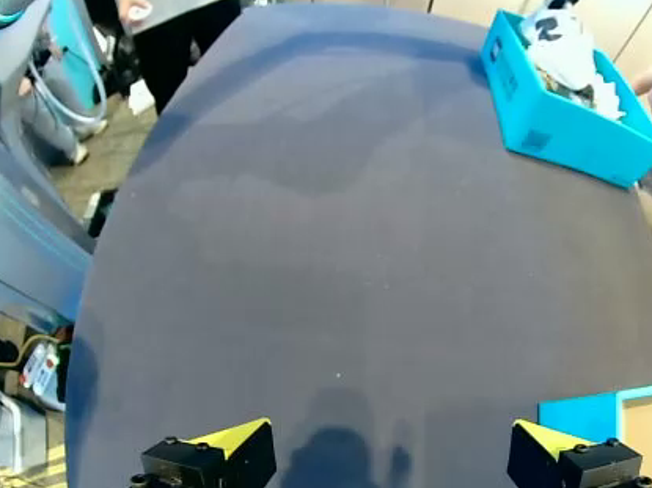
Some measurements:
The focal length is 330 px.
### Range to the spot at (404, 25)?
28.2 in from the camera.

### Where along the depth axis is the spot at (146, 145), counting from the camera?
21.0 in.

### Which of the two, the spot at (338, 185) or the spot at (494, 465), is further from the camera?
The spot at (338, 185) lies farther out.

### How far off is the spot at (494, 123) from the spot at (624, 311)?
approx 15.7 in

### Out of the spot at (494, 123) and the spot at (624, 311), which one is the farther away?
The spot at (494, 123) is further.

### how far away is the spot at (624, 317) from the camera in this shot
Estimated at 13.4 in.

### how far the spot at (494, 465) from the spot at (338, 185)
approx 16.1 in

